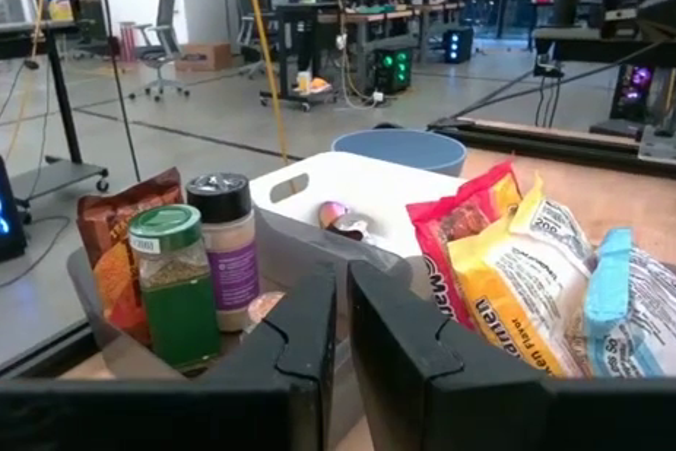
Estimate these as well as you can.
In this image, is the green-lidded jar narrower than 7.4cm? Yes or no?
Yes
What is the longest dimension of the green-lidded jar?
10.6cm
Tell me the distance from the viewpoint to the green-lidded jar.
28.4cm
